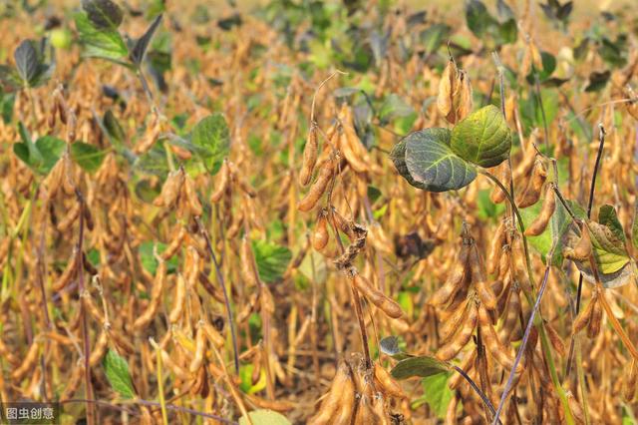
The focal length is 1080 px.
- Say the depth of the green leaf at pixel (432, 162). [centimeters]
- 63.3 cm
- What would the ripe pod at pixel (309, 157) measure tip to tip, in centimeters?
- 3.8 cm
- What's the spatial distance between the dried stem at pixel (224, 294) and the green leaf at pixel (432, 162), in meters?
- 0.281 m
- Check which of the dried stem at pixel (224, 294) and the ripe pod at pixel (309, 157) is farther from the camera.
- the dried stem
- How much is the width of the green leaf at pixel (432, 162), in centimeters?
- 3.8 cm
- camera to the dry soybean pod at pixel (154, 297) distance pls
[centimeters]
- 84.6 cm
